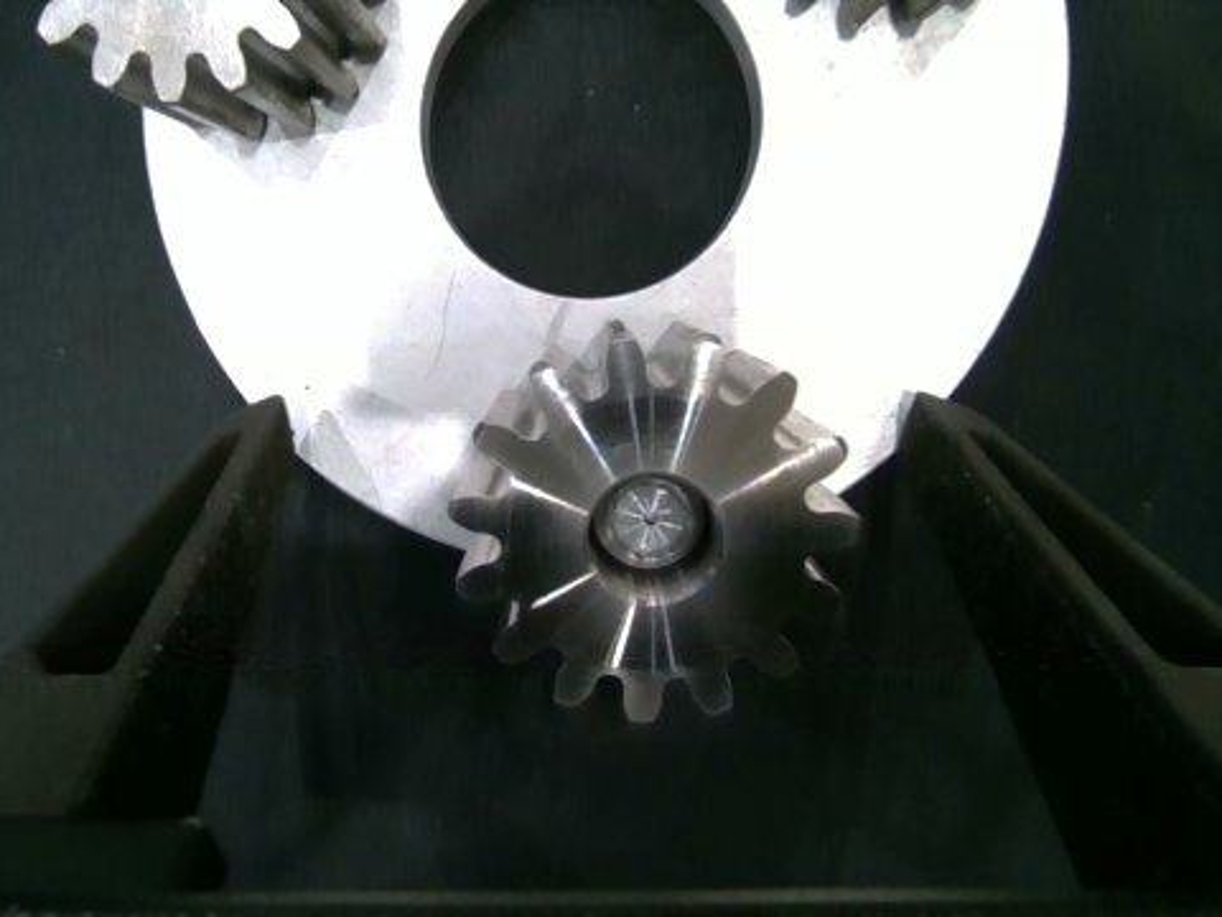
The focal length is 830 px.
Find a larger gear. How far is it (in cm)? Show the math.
Pixel: (650, 546)
Edge pixels: (493, 411), (789, 618)
Apparent span = √((789 − 493)² + (618 − 411)²) = 361 px
Real span ≈ 4.6 cm
Depth = focal length × real span / apparent span = 830 × 4.6 / 361 = 10.6 cm
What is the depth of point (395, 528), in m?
0.140
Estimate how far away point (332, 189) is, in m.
0.123
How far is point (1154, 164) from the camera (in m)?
0.122
